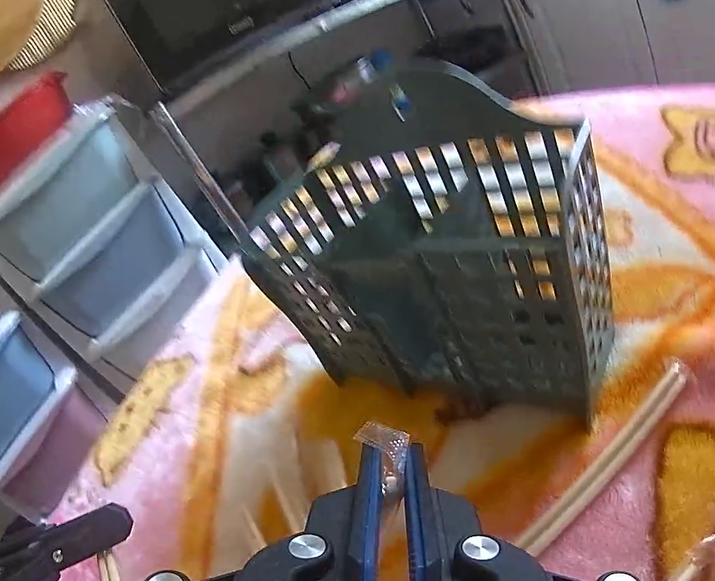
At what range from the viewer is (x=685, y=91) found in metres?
0.39

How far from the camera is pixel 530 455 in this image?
0.645 ft

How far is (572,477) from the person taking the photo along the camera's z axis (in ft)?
0.58

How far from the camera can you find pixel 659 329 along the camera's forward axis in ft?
0.68

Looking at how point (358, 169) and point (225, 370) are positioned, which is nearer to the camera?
point (358, 169)

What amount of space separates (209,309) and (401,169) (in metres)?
0.33

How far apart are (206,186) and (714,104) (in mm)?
787

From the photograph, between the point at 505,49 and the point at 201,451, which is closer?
the point at 201,451

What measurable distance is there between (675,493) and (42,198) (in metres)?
0.86

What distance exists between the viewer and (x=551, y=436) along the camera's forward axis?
19.8 centimetres

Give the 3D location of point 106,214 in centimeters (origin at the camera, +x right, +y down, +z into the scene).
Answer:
(-45.3, -14.8, 72.9)

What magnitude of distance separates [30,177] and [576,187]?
2.571 ft

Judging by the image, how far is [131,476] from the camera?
34.5 cm

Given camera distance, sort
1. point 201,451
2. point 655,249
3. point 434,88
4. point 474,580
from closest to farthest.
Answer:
point 474,580 < point 434,88 < point 655,249 < point 201,451

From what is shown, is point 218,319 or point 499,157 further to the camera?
point 218,319

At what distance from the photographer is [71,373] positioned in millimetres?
748

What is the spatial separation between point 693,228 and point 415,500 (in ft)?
0.91

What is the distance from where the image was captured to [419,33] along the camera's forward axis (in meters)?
1.52

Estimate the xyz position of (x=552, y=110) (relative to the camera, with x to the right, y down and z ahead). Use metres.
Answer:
(0.225, -0.221, 0.478)

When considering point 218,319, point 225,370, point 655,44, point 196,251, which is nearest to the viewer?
point 225,370

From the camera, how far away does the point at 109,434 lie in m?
0.42

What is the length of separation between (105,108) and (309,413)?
69.2cm

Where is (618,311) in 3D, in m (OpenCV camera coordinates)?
(0.149, 0.009, 0.232)
